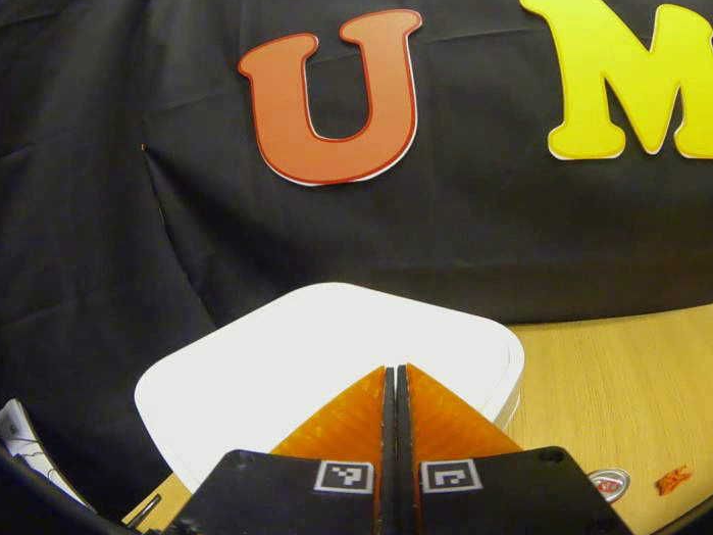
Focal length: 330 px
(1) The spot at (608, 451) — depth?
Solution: Close to 24.9cm.
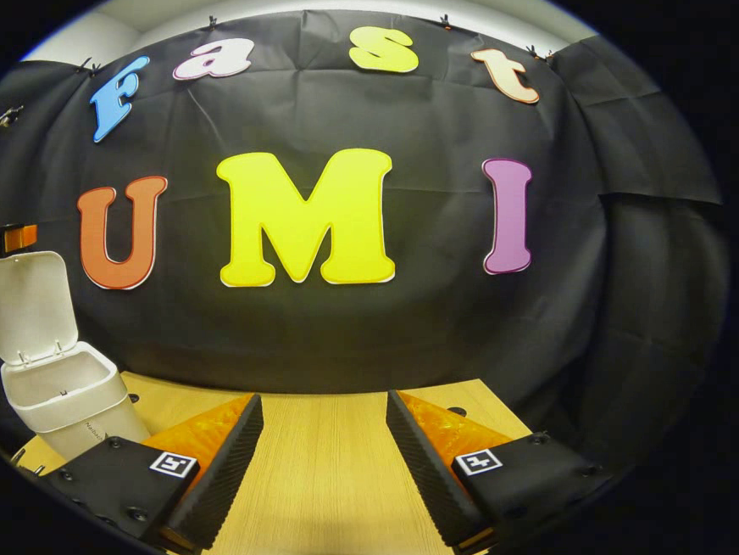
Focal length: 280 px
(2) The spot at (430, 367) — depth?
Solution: Close to 73.5cm.
